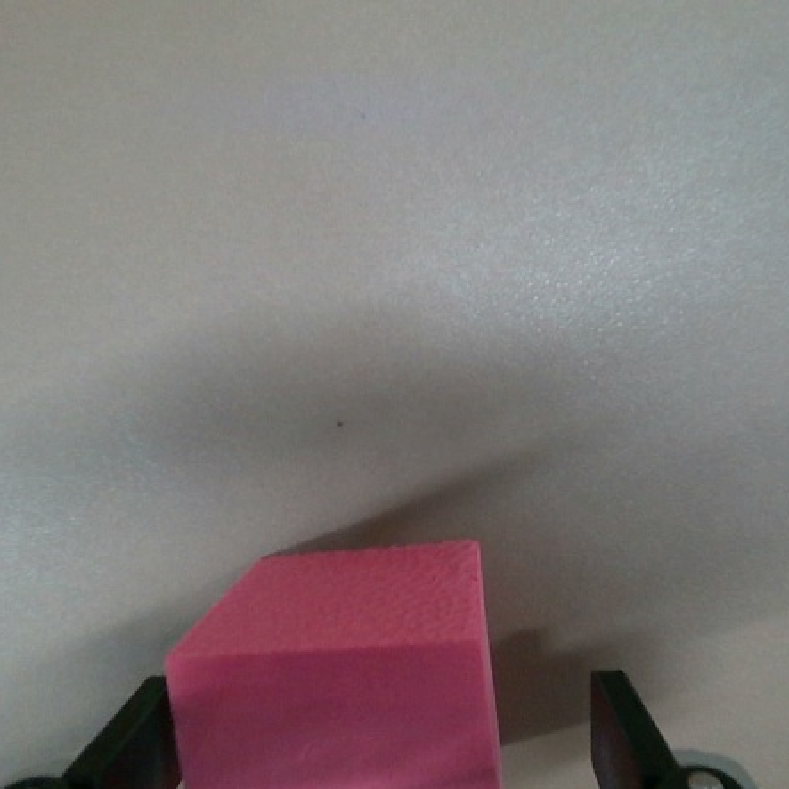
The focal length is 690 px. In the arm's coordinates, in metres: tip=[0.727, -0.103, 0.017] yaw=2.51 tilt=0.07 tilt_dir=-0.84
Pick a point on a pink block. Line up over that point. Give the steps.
Pink block: at (337, 704)
Going straight down, the gripper lands at: (389, 681)
Error right in the picture ~ -0.005 m
Error up in the picture ~ 0.014 m (measured in the arm's xy plane; from this camera angle, the point appears below the landing spot)
Picture right, in the arm's axes = (cos(yaw), sin(yaw)) = (cos(2.51), sin(2.51)) = (-0.807, 0.590)
Picture up, in the arm's axes = (-sin(yaw), cos(yaw)) = (-0.590, -0.807)
Move = error right * picture right + error up * picture up = -0.005 * (-0.807, 0.590) + 0.014 * (-0.590, -0.807) = (-0.004, -0.014) m
Goal = tip + move = (0.727, -0.103) + (-0.004, -0.014) = (0.723, -0.117) m
Length of the move = sqrt((-0.004)**2 + (-0.014)**2) = 0.015 m
Already lined up (within 0.02 m)? 0.015 < 0.02, so yes
